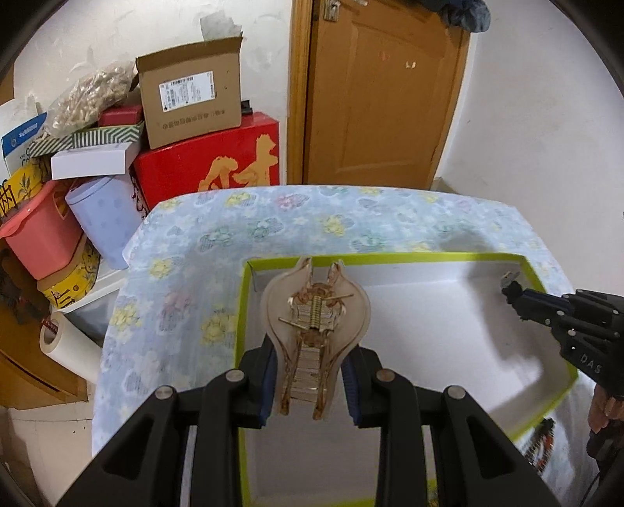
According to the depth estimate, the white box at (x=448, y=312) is 0.172 m from the camera.
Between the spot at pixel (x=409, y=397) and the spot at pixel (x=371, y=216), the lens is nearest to the spot at pixel (x=409, y=397).
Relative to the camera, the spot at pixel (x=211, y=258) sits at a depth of 0.199 m.
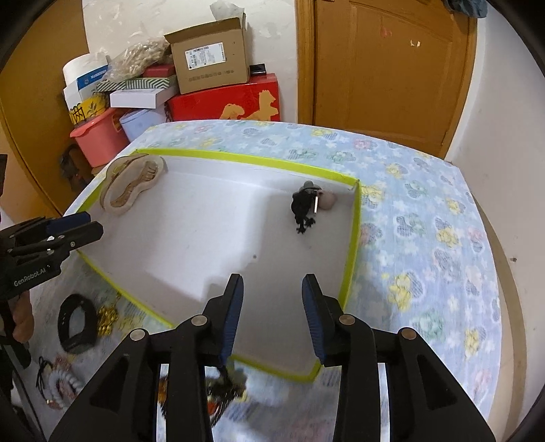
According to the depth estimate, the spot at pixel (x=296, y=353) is 0.113 m from the camera.
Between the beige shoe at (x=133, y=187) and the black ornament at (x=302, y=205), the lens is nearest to the black ornament.
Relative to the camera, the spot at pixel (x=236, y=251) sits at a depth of 0.161 m.
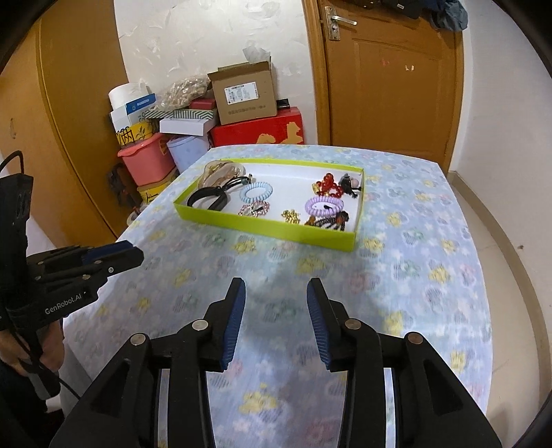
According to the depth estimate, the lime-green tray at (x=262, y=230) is 0.271 m from the camera.
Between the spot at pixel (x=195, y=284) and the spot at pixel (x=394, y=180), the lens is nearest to the spot at pixel (x=195, y=284).
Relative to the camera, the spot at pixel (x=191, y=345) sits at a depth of 0.065 m.
